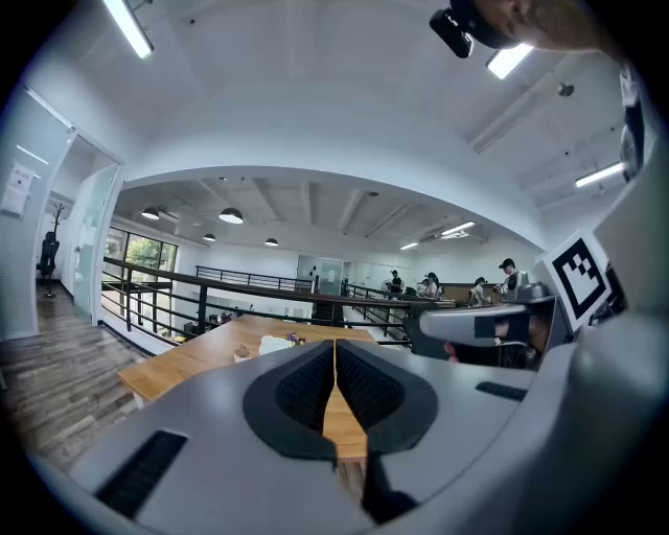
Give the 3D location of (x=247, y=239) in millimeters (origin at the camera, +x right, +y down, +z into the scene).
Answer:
(-3198, -934, 5410)

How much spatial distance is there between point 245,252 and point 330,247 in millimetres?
3315

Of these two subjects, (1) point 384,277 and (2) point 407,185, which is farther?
(1) point 384,277

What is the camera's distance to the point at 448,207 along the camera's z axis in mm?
1676

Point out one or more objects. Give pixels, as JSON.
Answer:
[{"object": "bottle", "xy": [275, 342]}]

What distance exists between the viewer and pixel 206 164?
4.061ft

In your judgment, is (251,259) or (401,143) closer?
(401,143)

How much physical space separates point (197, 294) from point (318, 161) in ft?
17.892

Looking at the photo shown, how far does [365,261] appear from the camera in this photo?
5.972 meters

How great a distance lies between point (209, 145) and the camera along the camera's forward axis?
1259mm

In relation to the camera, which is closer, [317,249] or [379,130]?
[379,130]

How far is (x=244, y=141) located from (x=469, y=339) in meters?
2.134

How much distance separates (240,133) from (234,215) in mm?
1682

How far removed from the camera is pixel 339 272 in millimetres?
6193

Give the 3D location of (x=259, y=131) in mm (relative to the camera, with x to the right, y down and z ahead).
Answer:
(-814, -1486, 1342)

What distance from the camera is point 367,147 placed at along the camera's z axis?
1478mm

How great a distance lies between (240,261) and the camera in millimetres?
5584

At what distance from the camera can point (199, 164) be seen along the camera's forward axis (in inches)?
48.29
